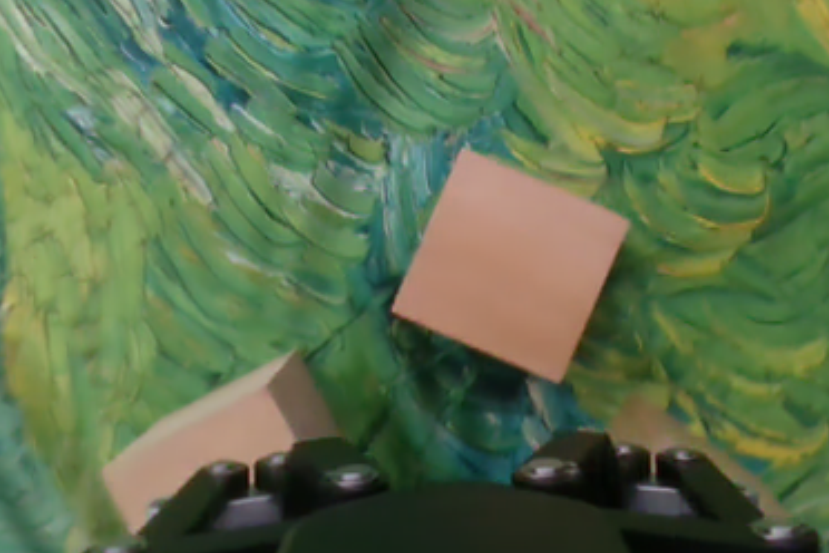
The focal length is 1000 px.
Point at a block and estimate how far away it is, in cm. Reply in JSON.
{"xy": [509, 270], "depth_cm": 32.5}
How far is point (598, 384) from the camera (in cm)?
38.0
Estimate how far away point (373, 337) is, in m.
0.38
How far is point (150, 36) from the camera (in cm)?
38.2
